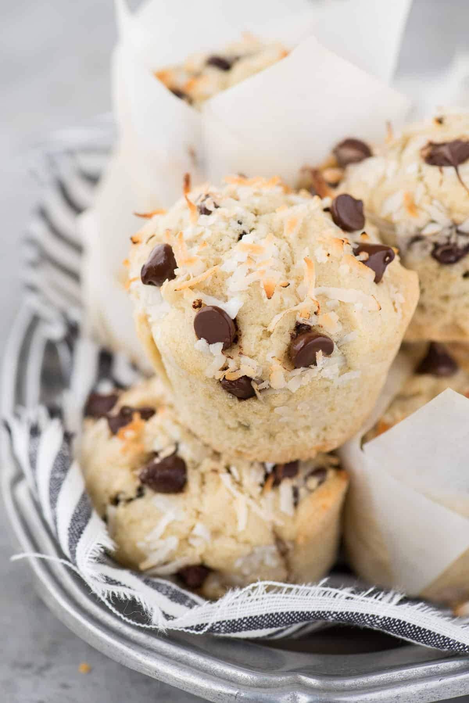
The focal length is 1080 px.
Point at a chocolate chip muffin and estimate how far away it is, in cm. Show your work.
Position in the image: (269, 316)
Edges: (180, 200), (355, 430)
Size in pixels = √((355 - 180)² + (430 - 200)²) = 289 px
Actual size ≈ 6.8 cm
Depth = focal length · actual size / size in pixels = 1080 · 6.8 / 289 = 25.4 cm
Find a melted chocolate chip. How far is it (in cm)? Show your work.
Position in the image: (165, 474)
Edges: (138, 477), (186, 472)
Size in pixels = √((186 - 138)² + (477 - 472)²) = 48 px
Actual size ≈ 1.2 cm
Depth = focal length · actual size / size in pixels = 1080 · 1.2 / 48 = 27.0 cm
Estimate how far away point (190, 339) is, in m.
0.250
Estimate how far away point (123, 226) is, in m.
0.358
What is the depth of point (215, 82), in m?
0.317
